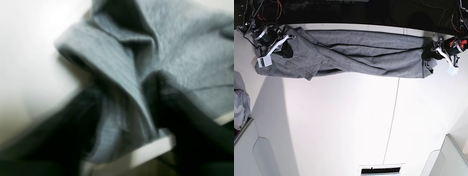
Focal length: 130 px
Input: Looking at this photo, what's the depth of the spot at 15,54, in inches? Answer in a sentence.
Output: The spot at 15,54 appears at a camera distance of 3.5 in.
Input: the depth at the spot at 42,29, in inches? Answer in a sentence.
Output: The camera is separated from the spot at 42,29 by 3.6 in.
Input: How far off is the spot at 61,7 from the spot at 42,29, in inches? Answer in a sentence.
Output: In the real scene, the spot at 42,29 and the spot at 61,7 are separated by 0.8 in, point to point.
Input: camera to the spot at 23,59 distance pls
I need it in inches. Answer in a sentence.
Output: The camera sees the spot at 23,59 at a depth of 3.6 in.
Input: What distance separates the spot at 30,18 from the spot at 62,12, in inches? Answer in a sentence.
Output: Measured point to point, the spot at 30,18 and the spot at 62,12 are 0.8 in apart.
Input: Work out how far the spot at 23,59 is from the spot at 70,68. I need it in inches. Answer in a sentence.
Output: The actual distance between the spot at 23,59 and the spot at 70,68 is close to 1.1 in.
